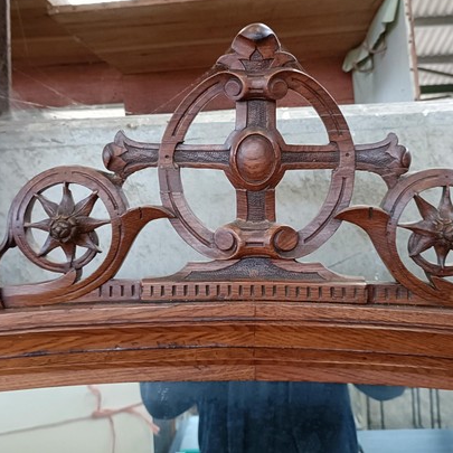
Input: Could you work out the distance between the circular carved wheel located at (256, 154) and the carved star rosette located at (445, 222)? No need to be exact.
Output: 8 in
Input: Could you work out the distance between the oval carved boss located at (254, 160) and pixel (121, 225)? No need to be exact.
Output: 6 in
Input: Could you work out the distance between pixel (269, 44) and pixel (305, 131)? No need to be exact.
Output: 9 in
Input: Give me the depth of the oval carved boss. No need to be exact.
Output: 31 in
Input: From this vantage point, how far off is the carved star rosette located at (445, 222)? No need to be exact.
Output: 31 in
